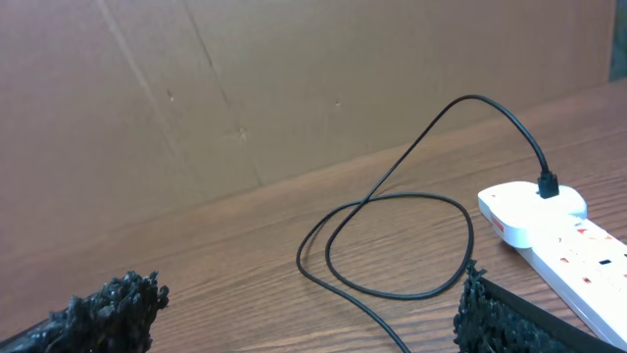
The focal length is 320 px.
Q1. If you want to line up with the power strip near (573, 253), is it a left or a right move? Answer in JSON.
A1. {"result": "right"}

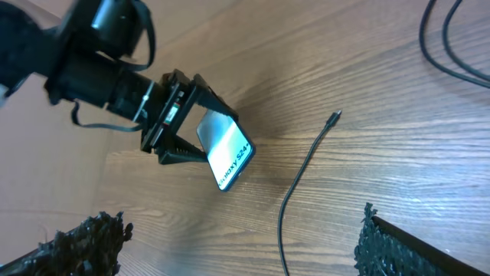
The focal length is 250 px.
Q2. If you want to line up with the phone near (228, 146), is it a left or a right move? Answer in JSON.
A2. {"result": "left"}

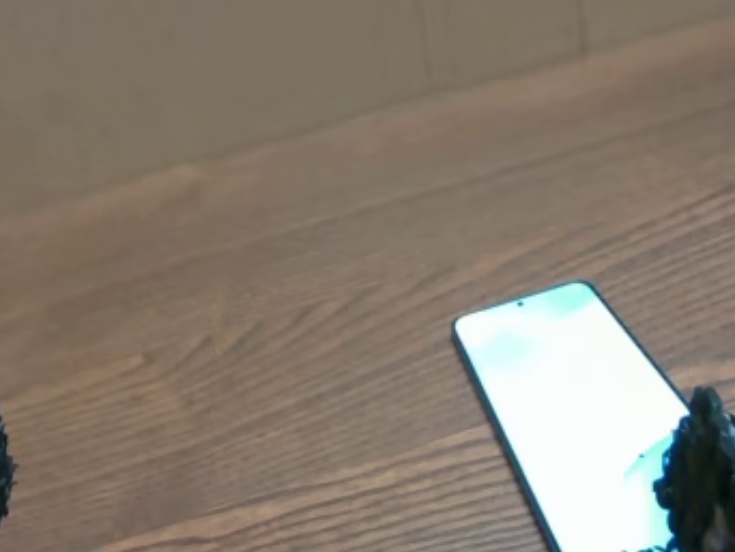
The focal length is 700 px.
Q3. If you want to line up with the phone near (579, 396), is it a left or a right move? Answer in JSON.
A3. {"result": "right"}

